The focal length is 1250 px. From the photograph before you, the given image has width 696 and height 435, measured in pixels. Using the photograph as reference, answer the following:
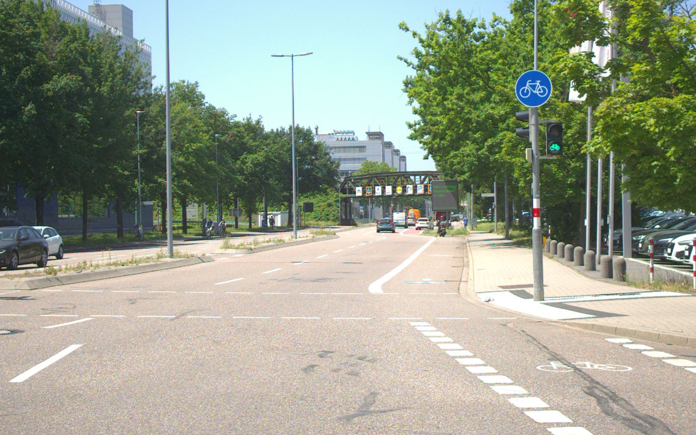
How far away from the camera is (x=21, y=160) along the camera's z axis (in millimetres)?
73951

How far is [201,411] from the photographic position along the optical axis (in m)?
9.50

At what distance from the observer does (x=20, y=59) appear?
74031 millimetres

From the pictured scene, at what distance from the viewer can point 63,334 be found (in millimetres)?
15305

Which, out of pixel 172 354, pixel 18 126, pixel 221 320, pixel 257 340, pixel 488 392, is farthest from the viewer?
pixel 18 126

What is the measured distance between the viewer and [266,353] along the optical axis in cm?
1329

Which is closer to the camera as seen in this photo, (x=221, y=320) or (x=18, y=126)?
(x=221, y=320)

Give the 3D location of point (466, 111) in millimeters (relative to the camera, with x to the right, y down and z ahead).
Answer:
(4909, -4345, 51595)

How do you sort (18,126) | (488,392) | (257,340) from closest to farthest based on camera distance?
1. (488,392)
2. (257,340)
3. (18,126)

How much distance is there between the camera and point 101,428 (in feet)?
28.4

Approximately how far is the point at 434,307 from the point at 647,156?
18.7 ft

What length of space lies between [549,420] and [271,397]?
2.37 m

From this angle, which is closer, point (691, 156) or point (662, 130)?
point (662, 130)

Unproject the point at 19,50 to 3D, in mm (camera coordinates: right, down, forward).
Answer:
(-19504, -9828, 74317)

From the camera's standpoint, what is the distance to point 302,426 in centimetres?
876

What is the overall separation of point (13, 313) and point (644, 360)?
9688 mm

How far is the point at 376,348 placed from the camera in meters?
13.8

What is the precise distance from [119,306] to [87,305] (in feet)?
1.88

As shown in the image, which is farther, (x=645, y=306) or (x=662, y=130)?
(x=662, y=130)

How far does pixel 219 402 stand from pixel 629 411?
10.4ft

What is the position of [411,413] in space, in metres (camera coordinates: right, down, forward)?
(0.48, 1.47, 9.43)

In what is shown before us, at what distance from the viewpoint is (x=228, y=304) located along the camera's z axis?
20377 millimetres

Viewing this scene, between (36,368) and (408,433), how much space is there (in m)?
4.88
